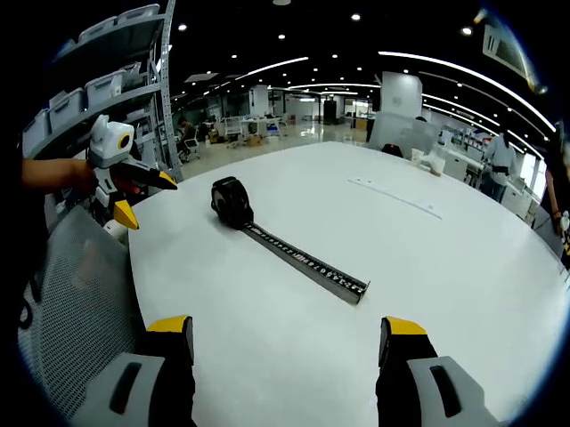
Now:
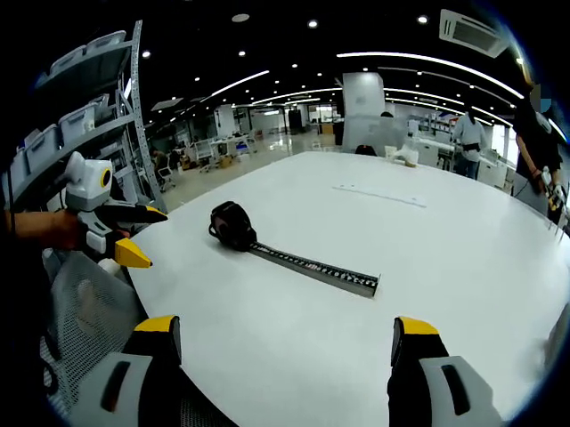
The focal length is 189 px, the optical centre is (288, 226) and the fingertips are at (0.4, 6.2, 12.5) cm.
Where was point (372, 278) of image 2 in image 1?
[360, 283]
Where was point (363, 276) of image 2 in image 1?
[351, 279]
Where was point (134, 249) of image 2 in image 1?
[127, 211]
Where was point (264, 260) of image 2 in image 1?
[255, 242]
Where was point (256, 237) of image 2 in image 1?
[252, 217]
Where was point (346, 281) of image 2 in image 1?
[331, 280]
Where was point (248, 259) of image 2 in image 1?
[241, 238]
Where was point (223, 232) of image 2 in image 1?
[220, 207]
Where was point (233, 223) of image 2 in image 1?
[230, 199]
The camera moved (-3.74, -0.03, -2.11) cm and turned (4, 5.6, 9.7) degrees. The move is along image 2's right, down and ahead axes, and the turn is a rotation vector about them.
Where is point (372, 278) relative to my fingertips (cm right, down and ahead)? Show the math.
Same point in image 1: (360, 283)
Lens distortion: too large to triangulate
Estimated depth ≈ 24.0 cm
Right of the camera ≈ 11.8 cm
Down from the camera ≈ 7.2 cm
From the fingertips = (right, down, depth) - fingertips = (11.8, 7.2, 24.0) - (0.4, 6.2, 12.5) = (11.4, 1.0, 11.5) cm
If I closed now, would that point be between the fingertips? no
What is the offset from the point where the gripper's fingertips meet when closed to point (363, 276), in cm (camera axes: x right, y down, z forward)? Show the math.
Same point in image 1: (351, 279)
Lens distortion: too large to triangulate
Estimated depth ≈ 24.7 cm
Right of the camera ≈ 10.7 cm
Down from the camera ≈ 7.0 cm
From the fingertips = (right, down, depth) - fingertips = (10.7, 7.0, 24.7) - (0.4, 6.2, 12.5) = (10.3, 0.8, 12.2) cm
If I closed now, would that point be between the fingertips? no
